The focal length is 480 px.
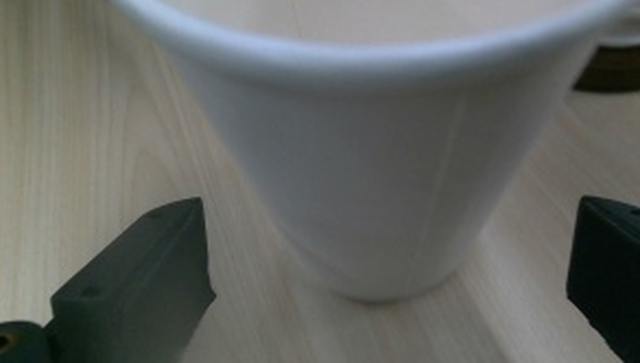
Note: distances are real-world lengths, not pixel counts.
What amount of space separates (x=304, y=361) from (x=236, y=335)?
0.023 meters

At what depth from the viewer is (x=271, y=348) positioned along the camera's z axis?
5.54 inches

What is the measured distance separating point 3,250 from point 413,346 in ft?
0.477

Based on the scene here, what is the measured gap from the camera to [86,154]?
19.4cm

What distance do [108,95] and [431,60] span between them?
0.188 m

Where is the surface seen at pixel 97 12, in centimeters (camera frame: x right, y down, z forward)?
(-11.5, -8.7, 25.3)

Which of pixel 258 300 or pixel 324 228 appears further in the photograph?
pixel 258 300

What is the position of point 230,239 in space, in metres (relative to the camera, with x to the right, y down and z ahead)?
(-0.030, 0.020, 0.164)

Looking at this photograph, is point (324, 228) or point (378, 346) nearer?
point (324, 228)

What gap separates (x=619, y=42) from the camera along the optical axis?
0.566 ft

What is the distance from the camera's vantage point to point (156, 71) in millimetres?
218

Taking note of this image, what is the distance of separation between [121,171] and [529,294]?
15.3cm

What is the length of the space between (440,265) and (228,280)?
0.069m

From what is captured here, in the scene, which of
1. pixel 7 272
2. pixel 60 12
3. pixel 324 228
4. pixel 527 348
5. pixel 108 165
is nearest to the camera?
pixel 324 228

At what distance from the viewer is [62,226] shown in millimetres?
175

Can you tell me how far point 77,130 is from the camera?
0.203 metres

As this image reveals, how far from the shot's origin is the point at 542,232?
0.499ft

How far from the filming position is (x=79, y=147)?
197 millimetres

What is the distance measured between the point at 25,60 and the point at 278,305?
0.597 ft

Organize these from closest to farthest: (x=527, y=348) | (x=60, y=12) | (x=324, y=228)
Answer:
(x=324, y=228) → (x=527, y=348) → (x=60, y=12)

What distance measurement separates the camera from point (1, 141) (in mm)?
204

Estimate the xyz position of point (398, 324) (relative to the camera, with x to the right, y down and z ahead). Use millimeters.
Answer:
(24, 43, 141)
